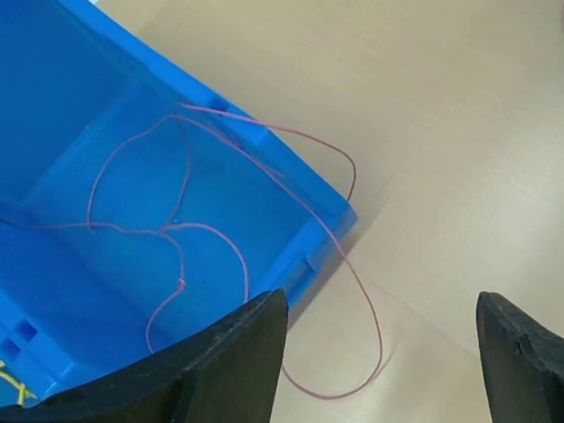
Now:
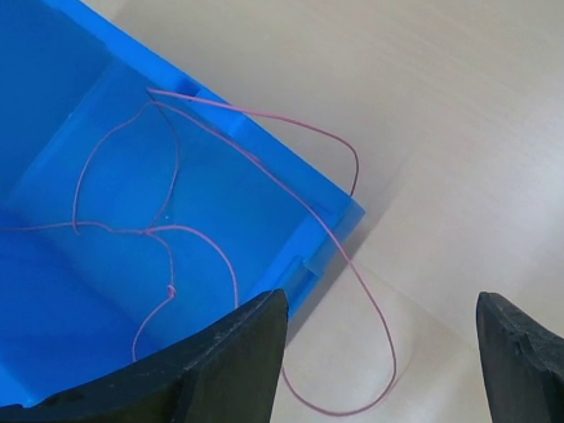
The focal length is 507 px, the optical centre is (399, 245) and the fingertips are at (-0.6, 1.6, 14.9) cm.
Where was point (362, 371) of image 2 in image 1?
[351, 358]
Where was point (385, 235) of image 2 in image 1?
[375, 238]
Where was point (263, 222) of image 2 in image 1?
[266, 224]
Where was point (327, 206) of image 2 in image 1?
[328, 209]
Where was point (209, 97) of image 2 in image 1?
[237, 112]
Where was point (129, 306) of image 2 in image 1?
[139, 299]
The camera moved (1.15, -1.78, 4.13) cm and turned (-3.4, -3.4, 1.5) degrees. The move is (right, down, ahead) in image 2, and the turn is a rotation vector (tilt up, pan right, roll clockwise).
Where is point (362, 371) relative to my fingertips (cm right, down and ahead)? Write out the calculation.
In image 1: (351, 358)
Lens distortion: small
Without the rotation = (351, 358) rotated by (3.4, 3.4, -1.5) degrees = (384, 327)
Disparity in y = 327 - 371 = -44 px
Pixels from centre = 327 - 245 = 82 px
Depth = (focal length * move down - pixels from centre * move ahead) / disparity = (507 * (-1.78) - 82 * 4.13) / (-44) = (-902.46 - 338.66) / (-44) = -1241.12 / (-44) = 28.2 cm
Right of the camera = (x - centre x) * depth / focal length = (362 - 399) * 28.2 / 507 = -2.1 cm
Down from the camera = (y - centre y) * depth / focal length = (371 - 245) * 28.2 / 507 = 7.0 cm
From the fingertips = (right, down, depth) - fingertips = (-2.1, 7.0, 28.2) - (-0.6, 1.6, 14.9) = (-1.5, 5.4, 13.3) cm
If I closed now, would that point be between the fingertips? no
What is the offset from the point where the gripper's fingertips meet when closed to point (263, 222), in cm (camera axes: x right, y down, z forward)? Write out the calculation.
In image 1: (266, 224)
Lens distortion: small
Without the rotation = (266, 224) rotated by (3.4, 3.4, -1.5) degrees = (296, 197)
Disparity in x = 296 - 263 = 33 px
Pixels from centre = 296 - 399 = -103 px
Depth = (focal length * move right - pixels from centre * move ahead) / disparity = (507 * 1.15 - (-103) * 4.13) / 33 = (583.05 - (-425.39)) / 33 = 1008.44 / 33 = 30.6 cm
Right of the camera = (x - centre x) * depth / focal length = (263 - 399) * 30.6 / 507 = -8.2 cm
Down from the camera = (y - centre y) * depth / focal length = (222 - 245) * 30.6 / 507 = -1.4 cm
From the fingertips = (right, down, depth) - fingertips = (-8.2, -1.4, 30.6) - (-0.6, 1.6, 14.9) = (-7.6, -3.0, 15.7) cm
If I closed now, would that point be between the fingertips? no
